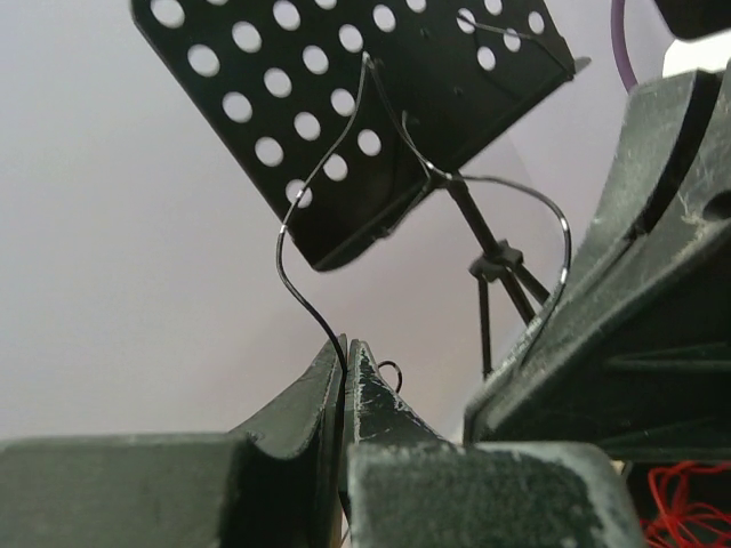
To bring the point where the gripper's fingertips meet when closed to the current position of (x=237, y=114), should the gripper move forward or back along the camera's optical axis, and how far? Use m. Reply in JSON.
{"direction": "forward", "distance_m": 0.218}

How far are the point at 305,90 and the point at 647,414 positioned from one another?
366 millimetres

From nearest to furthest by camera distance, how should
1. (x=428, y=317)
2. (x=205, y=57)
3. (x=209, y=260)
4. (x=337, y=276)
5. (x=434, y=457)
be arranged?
1. (x=434, y=457)
2. (x=205, y=57)
3. (x=209, y=260)
4. (x=337, y=276)
5. (x=428, y=317)

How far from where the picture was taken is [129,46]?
53.8 centimetres

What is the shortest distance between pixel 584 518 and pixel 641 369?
0.302 feet

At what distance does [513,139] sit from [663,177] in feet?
2.871

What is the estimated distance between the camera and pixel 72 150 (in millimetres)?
503

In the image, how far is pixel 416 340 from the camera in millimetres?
759

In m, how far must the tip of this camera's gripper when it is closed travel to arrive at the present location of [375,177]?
0.293

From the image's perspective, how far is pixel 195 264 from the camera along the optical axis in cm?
57.1

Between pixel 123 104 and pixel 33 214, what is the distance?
16.5 cm

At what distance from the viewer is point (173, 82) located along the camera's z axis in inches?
22.11

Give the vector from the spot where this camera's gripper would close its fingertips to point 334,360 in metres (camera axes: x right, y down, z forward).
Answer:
(-0.002, -0.002, -0.027)

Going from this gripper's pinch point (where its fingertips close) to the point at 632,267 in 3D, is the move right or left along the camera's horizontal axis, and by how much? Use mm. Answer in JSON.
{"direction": "right", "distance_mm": 72}

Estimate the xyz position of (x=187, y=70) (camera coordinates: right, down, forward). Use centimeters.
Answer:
(-14.7, -16.5, 35.0)

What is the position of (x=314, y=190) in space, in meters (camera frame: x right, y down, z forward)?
(-0.052, -0.078, 0.395)

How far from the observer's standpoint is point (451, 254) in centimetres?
81.1

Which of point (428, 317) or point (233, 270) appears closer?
point (233, 270)

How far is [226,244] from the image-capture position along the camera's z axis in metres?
0.593

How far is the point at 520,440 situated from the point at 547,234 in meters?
0.959

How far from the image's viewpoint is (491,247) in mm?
532

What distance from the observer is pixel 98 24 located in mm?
522

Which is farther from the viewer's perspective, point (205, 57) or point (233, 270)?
point (233, 270)

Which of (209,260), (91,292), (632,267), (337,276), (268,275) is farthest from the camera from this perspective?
(337,276)

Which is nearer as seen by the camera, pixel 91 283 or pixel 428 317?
pixel 91 283

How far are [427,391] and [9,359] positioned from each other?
57.4 cm

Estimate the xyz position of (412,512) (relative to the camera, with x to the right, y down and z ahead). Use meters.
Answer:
(0.003, 0.016, 0.030)
